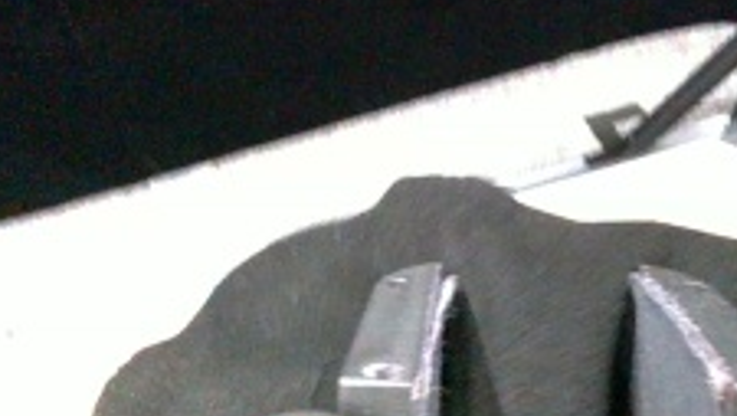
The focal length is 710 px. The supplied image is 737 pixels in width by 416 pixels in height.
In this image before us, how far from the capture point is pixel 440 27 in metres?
1.080

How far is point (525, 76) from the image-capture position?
1.185 m

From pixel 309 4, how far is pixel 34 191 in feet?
1.568

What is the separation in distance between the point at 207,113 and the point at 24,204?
298mm

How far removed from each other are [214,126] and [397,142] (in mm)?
268

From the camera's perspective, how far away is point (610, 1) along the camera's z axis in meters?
1.133

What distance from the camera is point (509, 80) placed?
3.874 feet

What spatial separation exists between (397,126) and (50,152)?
488 mm

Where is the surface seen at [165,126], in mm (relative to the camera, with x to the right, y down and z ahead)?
(-282, -113, 1070)

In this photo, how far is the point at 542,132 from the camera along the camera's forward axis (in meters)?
1.110

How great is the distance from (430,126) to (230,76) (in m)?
0.302

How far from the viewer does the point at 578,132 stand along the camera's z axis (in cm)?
110.9

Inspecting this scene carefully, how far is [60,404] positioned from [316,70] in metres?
0.733

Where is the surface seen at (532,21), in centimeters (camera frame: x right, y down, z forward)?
(25.9, -29.2, 111.9)

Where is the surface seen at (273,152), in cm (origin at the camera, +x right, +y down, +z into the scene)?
(-13.9, -8.2, 112.0)

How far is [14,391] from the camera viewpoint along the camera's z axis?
42.5 cm

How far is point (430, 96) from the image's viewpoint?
3.824 feet

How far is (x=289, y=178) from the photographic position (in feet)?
3.523

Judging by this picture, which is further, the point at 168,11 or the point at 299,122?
the point at 299,122
